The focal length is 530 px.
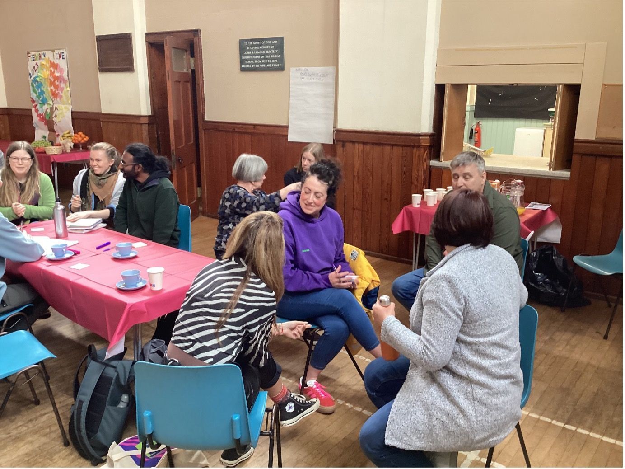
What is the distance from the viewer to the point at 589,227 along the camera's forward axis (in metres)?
3.96

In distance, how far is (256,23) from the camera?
5.50m

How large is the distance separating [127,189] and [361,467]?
2200 millimetres

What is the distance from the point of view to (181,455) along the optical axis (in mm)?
2123

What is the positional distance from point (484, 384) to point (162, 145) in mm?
5925

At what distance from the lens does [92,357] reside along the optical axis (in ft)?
7.50

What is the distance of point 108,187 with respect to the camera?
366cm

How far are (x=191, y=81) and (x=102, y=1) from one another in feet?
5.25

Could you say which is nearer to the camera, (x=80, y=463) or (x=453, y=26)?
(x=80, y=463)

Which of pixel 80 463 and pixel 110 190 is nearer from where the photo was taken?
pixel 80 463

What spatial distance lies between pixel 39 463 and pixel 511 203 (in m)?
2.57

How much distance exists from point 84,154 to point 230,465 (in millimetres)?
5751

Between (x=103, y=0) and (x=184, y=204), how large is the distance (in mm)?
2835

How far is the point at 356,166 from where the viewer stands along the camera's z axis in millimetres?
4949

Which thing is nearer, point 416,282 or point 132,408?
point 132,408

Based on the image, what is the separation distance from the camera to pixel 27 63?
8125mm

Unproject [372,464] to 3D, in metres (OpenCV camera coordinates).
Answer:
(0.25, 0.95, 2.20)

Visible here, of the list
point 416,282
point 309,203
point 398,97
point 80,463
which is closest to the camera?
point 80,463

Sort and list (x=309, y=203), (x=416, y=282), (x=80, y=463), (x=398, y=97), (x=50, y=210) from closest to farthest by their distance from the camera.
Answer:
(x=80, y=463)
(x=309, y=203)
(x=416, y=282)
(x=50, y=210)
(x=398, y=97)

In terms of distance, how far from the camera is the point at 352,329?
2.55m

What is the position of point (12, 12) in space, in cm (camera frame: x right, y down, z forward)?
(-458, -338, 809)

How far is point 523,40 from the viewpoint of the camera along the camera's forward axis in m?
4.01

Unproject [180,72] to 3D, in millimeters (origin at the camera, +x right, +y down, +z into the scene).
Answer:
(-1470, -1806, 5902)
